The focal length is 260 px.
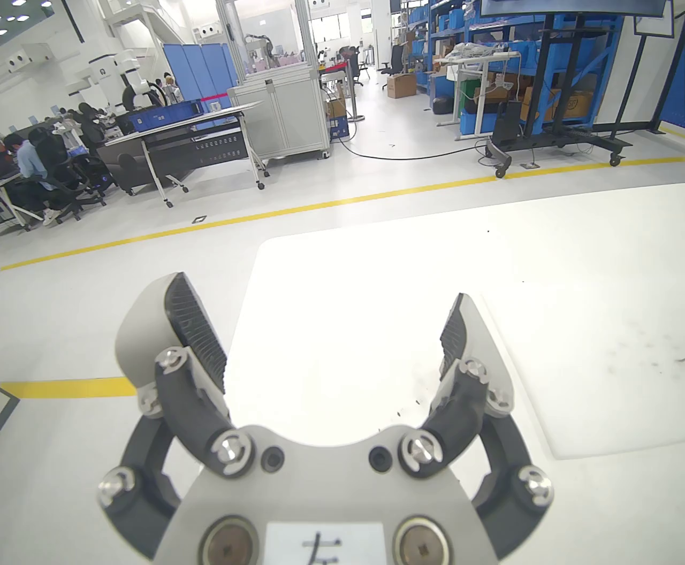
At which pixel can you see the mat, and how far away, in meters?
[577, 406], 0.230 meters

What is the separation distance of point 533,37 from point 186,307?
360.6 cm

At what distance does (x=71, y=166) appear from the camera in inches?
118.37

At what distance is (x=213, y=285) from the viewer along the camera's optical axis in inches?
63.26

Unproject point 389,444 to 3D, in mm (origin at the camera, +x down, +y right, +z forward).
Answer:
(40, 14, 62)

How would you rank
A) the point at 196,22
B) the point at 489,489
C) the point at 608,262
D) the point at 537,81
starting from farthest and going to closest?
1. the point at 196,22
2. the point at 537,81
3. the point at 608,262
4. the point at 489,489

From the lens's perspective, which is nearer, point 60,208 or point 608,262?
point 608,262

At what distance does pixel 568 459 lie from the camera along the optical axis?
20.5 cm

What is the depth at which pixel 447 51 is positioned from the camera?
11.598ft

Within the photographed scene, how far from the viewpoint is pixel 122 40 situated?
3772 mm

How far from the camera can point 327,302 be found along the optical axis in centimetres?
37.9

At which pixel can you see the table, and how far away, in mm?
(374, 279), 393 mm

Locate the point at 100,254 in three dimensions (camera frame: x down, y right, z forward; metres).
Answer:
(-0.244, -2.046, 2.151)

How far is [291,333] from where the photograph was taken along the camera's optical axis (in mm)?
349

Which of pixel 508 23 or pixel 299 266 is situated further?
pixel 508 23

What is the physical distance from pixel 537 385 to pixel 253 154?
3.022 metres

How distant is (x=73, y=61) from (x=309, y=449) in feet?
21.249

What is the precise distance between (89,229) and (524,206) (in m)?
3.788

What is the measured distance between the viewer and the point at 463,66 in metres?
2.650
